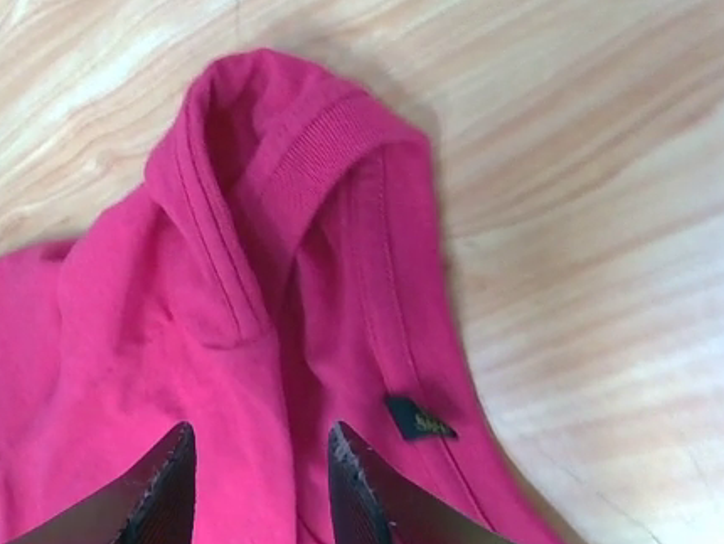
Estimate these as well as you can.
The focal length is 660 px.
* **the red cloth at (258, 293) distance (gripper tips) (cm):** 5.4
